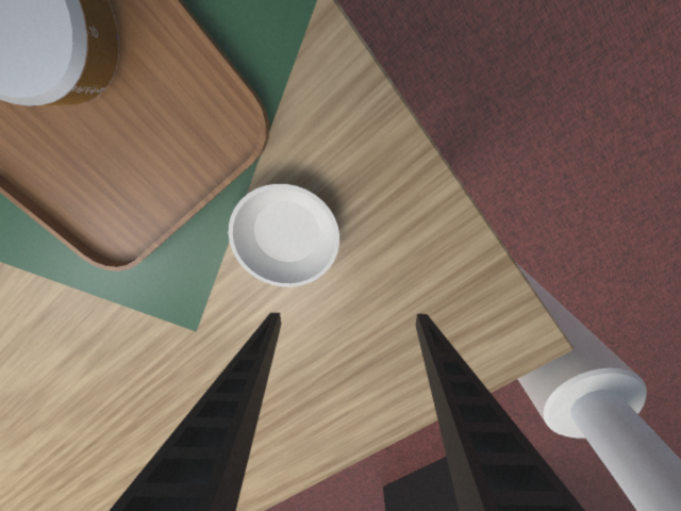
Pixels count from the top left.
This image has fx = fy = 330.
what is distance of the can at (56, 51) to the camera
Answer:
16.4 cm
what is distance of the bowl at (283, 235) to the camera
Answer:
24.3 cm
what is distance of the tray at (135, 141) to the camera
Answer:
21.6 cm
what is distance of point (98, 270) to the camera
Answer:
26.1 cm
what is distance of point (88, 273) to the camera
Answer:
26.2 cm
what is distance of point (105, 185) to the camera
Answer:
22.9 cm
